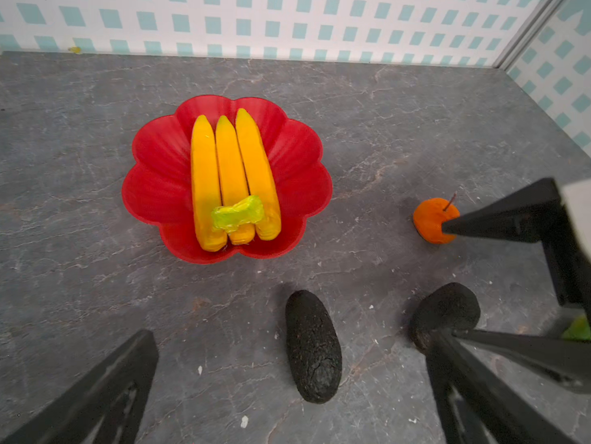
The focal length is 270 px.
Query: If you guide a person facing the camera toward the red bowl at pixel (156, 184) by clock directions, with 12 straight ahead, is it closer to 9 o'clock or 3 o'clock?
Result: 3 o'clock
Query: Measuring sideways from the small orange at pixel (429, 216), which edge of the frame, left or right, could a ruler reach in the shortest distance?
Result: right
